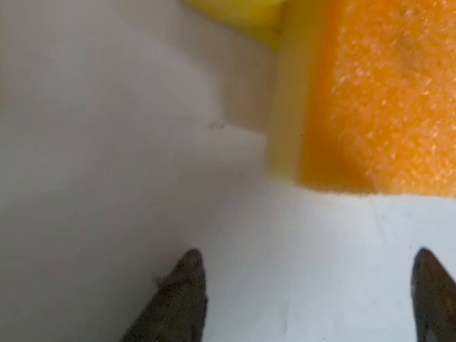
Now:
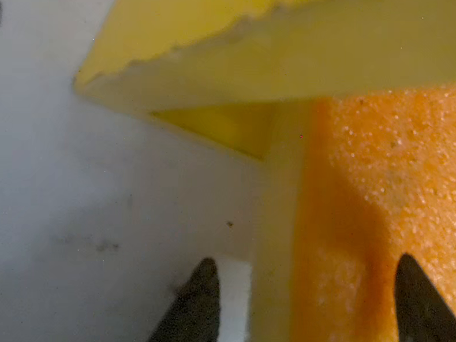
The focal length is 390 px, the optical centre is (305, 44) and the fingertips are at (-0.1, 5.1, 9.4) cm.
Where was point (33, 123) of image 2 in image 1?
[154, 24]
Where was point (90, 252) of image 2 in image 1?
[204, 129]
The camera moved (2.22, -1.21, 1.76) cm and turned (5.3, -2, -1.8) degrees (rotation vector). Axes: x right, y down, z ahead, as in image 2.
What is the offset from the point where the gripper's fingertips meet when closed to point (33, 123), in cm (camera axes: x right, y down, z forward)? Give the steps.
Same point in image 1: (154, 24)
Lens distortion: small
Corrected for the turn = (154, 24) rotated by (-5.3, 2, 1.8) degrees = (170, 56)
Parallax in x = 170 - 33 = 137 px
Pixels from centre = 170 - 305 = -135 px
Depth = (focal length · move right - pixels from centre · move ahead) / parallax = (390 · 2.22 - (-135) · 1.76) / 137 = (865.8 - (-237.6)) / 137 = 1103.4 / 137 = 8.1 cm
Right of the camera = (x - centre x) · depth / focal length = (33 - 305) · 8.1 / 390 = -5.6 cm
Down from the camera = (y - centre y) · depth / focal length = (123 - 44) · 8.1 / 390 = 1.6 cm
Offset = (right, down, depth) - fingertips = (-5.6, 1.6, 8.1) - (-0.1, 5.1, 9.4) = (-5.5, -3.5, -1.3) cm
Is that point where the fingertips would close? no
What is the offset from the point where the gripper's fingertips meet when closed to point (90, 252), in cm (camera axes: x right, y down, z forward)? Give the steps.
Same point in image 1: (204, 129)
Lens distortion: small
Corrected for the turn = (204, 129) rotated by (-5.3, 2, 1.8) degrees = (213, 164)
Parallax in x = 213 - 90 = 123 px
Pixels from centre = 213 - 305 = -92 px
Depth = (focal length · move right - pixels from centre · move ahead) / parallax = (390 · 2.22 - (-92) · 1.76) / 123 = (865.8 - (-161.92)) / 123 = 1027.72 / 123 = 8.4 cm
Right of the camera ≈ -4.6 cm
Down from the camera ≈ 4.2 cm
Offset = (right, down, depth) - fingertips = (-4.6, 4.2, 8.4) - (-0.1, 5.1, 9.4) = (-4.5, -0.9, -1.0) cm
Is that point where the fingertips would close? maybe
